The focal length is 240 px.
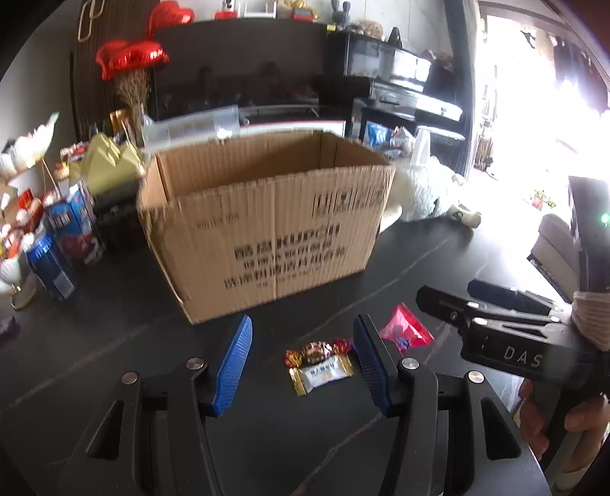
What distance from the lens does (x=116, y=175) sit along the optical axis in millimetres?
327

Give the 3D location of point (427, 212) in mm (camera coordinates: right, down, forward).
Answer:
(244, -91, 402)

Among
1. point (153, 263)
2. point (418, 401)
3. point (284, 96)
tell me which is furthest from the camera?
point (284, 96)

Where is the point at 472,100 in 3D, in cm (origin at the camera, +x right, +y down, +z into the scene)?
(153.5, -142.3, 130.0)

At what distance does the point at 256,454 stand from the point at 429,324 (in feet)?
0.787

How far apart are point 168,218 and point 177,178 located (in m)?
0.148

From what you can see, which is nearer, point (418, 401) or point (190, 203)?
point (418, 401)

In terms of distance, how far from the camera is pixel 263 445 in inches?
6.04

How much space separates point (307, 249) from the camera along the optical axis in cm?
23.2

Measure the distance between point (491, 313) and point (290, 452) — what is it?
18.4cm

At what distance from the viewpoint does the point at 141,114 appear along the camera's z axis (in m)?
1.001

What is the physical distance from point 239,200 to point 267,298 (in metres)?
0.133

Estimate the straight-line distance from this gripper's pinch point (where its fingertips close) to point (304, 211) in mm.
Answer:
100

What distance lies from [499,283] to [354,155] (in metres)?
0.337

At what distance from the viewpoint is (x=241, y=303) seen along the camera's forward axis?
247 mm

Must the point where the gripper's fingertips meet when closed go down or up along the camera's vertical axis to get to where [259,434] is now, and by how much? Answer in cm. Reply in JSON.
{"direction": "down", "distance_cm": 11.8}

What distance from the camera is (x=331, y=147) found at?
299 mm

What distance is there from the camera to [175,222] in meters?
0.150

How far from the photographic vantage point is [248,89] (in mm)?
1266

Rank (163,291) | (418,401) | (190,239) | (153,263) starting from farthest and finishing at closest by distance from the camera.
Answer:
(153,263) → (163,291) → (190,239) → (418,401)

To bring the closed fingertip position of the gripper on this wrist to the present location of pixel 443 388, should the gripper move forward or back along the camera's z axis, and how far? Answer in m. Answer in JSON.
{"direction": "back", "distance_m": 0.071}

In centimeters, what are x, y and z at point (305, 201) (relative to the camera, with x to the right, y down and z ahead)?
(0.3, -4.7, 18.9)

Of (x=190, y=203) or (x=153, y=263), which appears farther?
(x=153, y=263)

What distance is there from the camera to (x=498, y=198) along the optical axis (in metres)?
1.843

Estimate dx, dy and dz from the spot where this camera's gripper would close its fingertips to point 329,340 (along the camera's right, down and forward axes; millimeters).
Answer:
(29, 51, 106)

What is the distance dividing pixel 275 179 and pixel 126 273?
291 mm

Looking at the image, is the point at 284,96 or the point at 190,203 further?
the point at 284,96
